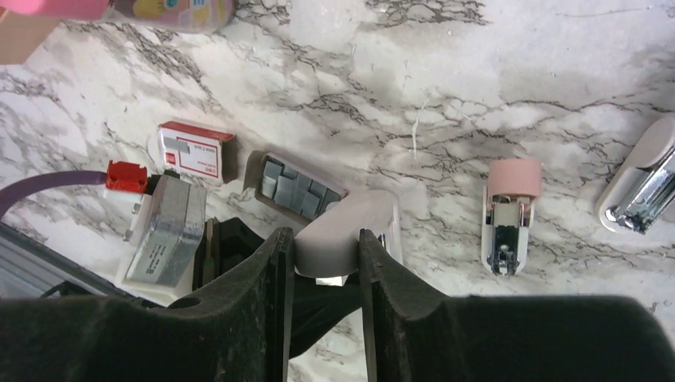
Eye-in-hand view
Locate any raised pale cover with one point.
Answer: [347, 235]
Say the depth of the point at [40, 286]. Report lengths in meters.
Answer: approx. 0.50m
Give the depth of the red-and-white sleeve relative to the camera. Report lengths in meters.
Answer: approx. 0.28m
